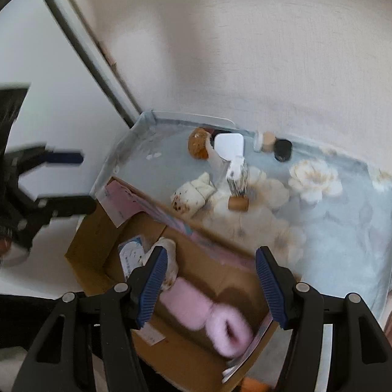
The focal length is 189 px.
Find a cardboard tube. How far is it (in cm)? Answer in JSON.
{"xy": [237, 203], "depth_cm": 30.0}
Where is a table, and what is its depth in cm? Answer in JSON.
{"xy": [363, 226], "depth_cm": 23.2}
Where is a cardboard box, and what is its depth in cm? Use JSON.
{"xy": [93, 238], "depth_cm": 28.2}
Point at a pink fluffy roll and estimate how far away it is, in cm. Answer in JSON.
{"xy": [206, 315], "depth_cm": 21.7}
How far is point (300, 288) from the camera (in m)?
0.072
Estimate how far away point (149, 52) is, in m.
0.281
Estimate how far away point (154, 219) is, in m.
0.332
